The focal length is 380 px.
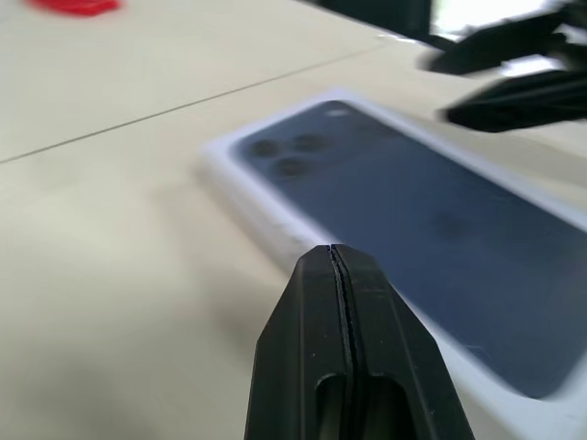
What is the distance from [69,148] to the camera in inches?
8.70

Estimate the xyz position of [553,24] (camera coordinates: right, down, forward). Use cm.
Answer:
(14.2, -10.7, 20.5)

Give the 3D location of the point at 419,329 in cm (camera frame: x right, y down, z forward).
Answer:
(2.2, 1.9, 6.5)

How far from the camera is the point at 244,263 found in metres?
0.17

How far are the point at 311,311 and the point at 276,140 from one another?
136 millimetres

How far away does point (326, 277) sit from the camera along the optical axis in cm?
7.4

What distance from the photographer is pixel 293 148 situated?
183 millimetres

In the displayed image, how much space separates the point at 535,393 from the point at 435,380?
68mm

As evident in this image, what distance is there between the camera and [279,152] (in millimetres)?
183

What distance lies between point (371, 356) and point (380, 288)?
16 millimetres

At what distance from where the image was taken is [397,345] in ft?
0.20

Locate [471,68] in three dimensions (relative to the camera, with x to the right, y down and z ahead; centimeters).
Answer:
(10.2, -8.8, 21.7)

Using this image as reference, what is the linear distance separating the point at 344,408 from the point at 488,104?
159 millimetres

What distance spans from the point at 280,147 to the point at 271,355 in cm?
13.7

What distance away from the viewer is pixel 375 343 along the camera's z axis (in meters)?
0.06

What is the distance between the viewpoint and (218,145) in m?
0.19

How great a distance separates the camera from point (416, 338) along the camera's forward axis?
6.4cm
